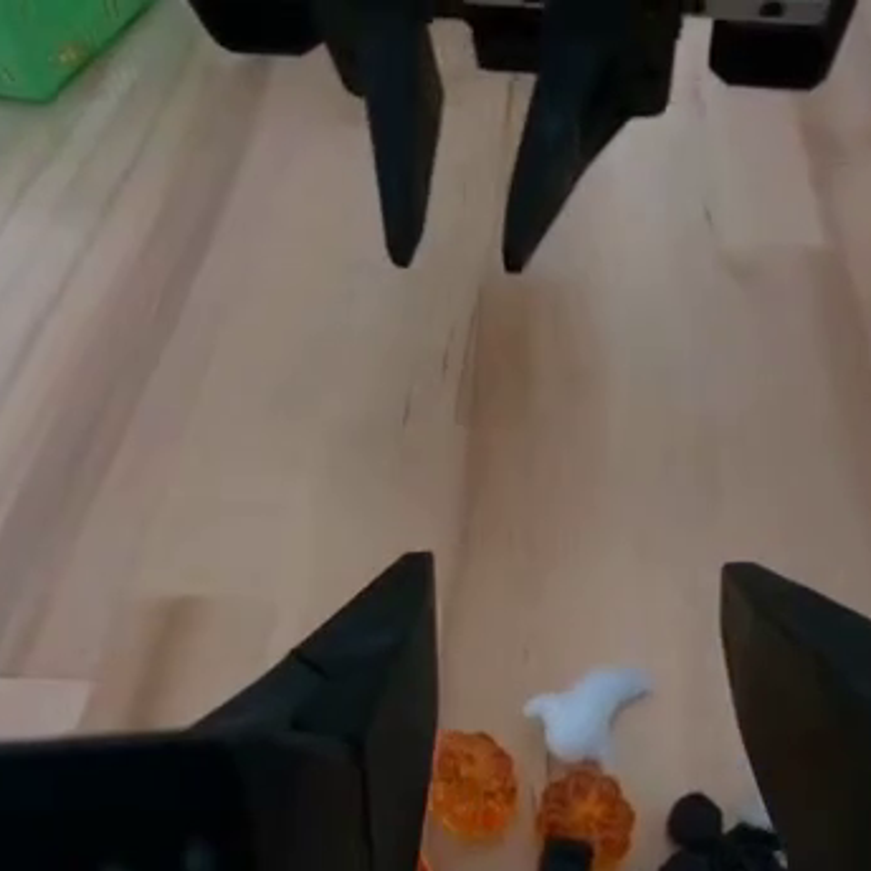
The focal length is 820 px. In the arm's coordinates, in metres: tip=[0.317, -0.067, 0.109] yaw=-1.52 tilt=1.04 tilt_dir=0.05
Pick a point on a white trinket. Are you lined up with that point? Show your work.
White trinket: at (583, 717)
Going straight down, the gripper lands at: (592, 828)
Offset right in the picture ≈ -0.002 m
Offset up in the picture ≈ 0.026 m
Picture right, in the arm's axes = (cos(yaw), sin(yaw)) = (cos(-1.52), sin(-1.52)) = (0.051, -0.999)
Picture up, in the arm's axes = (-sin(yaw), cos(yaw)) = (0.999, 0.051)
Move = offset right * picture right + offset up * picture up = -0.002 * (0.051, -0.999) + 0.026 * (0.999, 0.051) = (0.026, 0.003) m
Goal = tip + move = (0.317, -0.067) + (0.026, 0.003) = (0.343, -0.064) m
Length of the move = sqrt(0.026^2 + 0.003^2) = 0.026 m
Lined up (within 0.02 m)? 0.026 >= 0.02, so no
